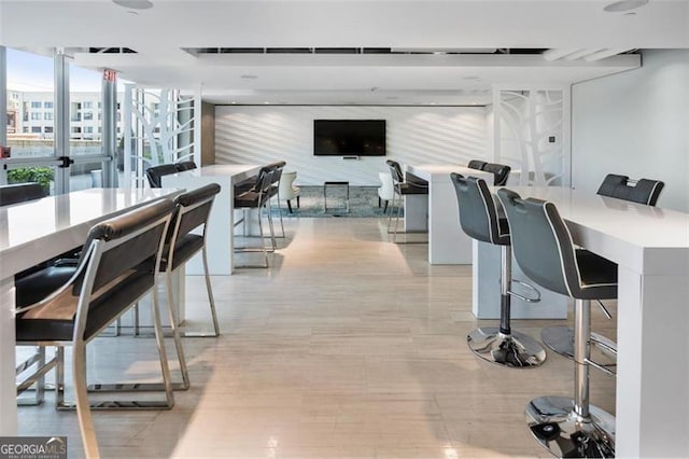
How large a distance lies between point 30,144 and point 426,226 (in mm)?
5021

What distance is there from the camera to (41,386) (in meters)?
2.23

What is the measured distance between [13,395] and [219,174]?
145 inches

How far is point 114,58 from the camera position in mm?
5859

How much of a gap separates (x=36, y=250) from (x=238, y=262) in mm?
3778

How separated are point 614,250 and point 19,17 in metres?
4.47

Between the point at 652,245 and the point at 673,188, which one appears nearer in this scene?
the point at 652,245

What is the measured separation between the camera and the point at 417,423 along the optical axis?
2049 mm

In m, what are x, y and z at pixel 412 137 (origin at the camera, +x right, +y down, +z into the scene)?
(1.79, -2.42, 13.25)

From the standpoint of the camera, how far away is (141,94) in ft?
30.3

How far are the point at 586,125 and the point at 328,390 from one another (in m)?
6.96

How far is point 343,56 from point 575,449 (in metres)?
5.18

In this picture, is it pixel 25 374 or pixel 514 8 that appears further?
pixel 514 8

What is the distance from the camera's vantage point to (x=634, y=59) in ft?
20.1

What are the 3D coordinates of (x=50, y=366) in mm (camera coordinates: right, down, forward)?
(-1188, 554, 2037)

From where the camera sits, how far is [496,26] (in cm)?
412

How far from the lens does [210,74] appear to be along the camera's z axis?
7031mm

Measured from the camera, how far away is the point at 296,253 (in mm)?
5723

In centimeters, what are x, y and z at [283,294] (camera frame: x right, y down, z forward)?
(-49, 52, 404)

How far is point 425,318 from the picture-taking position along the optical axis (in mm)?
3430

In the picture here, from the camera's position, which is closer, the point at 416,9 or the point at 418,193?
the point at 416,9

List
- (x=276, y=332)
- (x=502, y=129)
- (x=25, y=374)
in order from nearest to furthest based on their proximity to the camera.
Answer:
1. (x=25, y=374)
2. (x=276, y=332)
3. (x=502, y=129)

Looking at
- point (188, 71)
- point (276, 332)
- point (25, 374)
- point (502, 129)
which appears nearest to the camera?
point (25, 374)
